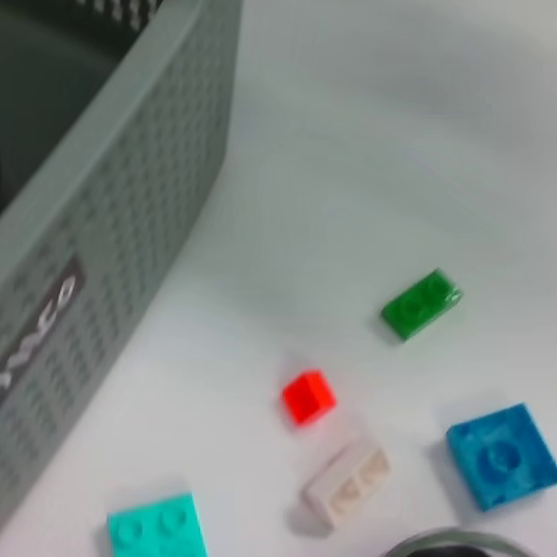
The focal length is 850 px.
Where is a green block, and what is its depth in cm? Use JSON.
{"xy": [435, 294], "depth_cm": 35.1}
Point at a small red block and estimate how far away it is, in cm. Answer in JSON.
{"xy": [308, 396], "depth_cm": 32.4}
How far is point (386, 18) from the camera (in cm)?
44.1
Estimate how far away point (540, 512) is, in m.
0.316
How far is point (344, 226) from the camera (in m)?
0.375
